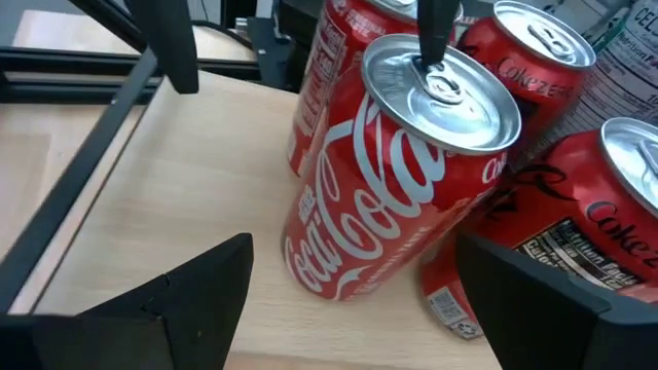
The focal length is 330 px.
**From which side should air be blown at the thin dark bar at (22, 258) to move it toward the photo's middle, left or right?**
left

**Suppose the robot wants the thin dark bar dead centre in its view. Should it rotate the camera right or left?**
left

